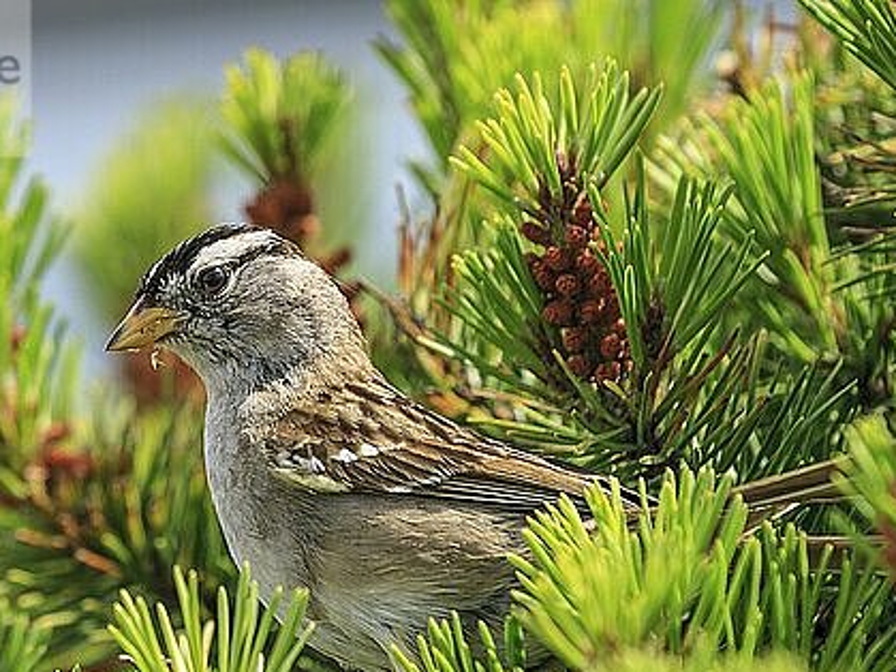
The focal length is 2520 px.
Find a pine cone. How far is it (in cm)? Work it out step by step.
Position in the image: (576, 289)
Endpoints: (563, 163), (601, 382)
Size in the image = √((601 - 563)² + (382 - 163)²) = 222 px
Real size ≈ 4.0 cm
Depth = focal length · real size / size in the image = 2520 · 4.0 / 222 = 45.4 cm
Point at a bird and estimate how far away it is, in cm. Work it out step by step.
Position in the image: (345, 454)
Endpoints: (140, 287), (512, 583)
Size in the image = √((512 - 140)² + (583 - 287)²) = 475 px
Real size ≈ 10.3 cm
Depth = focal length · real size / size in the image = 2520 · 10.3 / 475 = 54.6 cm
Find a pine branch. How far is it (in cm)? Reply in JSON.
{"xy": [7, 396], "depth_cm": 55.3}
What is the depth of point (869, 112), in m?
0.51
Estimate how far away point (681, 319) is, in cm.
44.8
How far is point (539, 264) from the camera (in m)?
0.46
